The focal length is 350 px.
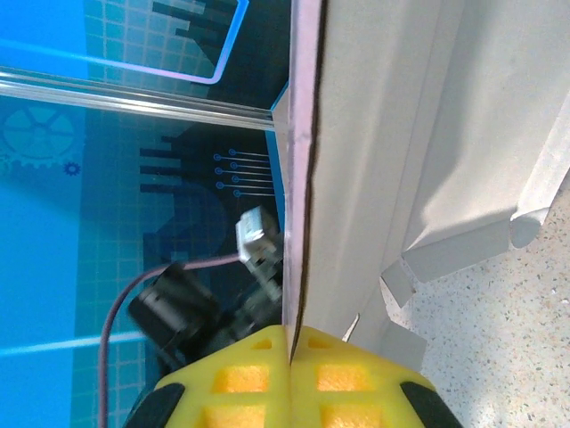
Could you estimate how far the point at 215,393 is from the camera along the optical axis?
6.2 cm

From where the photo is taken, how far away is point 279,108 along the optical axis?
83.0 centimetres

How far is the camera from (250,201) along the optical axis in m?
0.821

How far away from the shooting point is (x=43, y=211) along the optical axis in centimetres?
63.1

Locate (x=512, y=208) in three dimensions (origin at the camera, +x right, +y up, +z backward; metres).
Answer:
(0.192, 0.008, -0.294)

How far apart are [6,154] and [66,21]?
0.870ft

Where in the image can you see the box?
[374,134]

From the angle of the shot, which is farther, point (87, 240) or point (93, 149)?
point (93, 149)

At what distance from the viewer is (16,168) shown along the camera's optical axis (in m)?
0.639

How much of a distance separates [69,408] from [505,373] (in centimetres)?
61.1

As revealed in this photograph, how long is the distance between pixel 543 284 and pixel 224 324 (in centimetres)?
29.0

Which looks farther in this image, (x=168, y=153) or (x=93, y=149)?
(x=168, y=153)

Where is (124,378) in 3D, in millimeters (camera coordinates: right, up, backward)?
(-276, -274, -588)

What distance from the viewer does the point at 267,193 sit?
33.43 inches

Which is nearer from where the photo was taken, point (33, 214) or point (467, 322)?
point (467, 322)

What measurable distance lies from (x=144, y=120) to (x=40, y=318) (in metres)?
0.449

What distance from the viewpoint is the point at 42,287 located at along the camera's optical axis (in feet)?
1.929

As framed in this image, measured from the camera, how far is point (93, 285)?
2.037 feet
